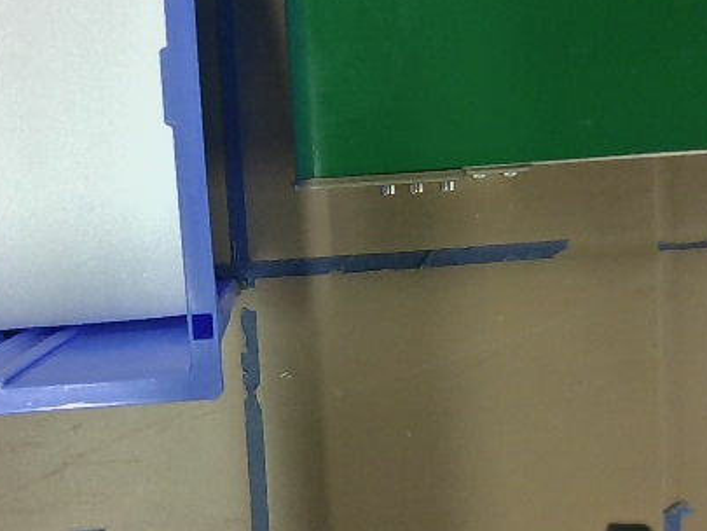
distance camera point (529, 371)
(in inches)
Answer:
Its depth is about 19 inches.
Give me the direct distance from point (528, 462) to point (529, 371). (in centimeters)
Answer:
Close to 5 centimeters.
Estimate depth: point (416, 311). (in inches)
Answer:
Roughly 18 inches from the viewpoint.
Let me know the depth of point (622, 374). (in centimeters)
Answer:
Depth: 48 centimeters.
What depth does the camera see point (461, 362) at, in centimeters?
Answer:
47 centimeters or so.
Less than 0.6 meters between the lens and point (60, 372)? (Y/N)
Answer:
Y
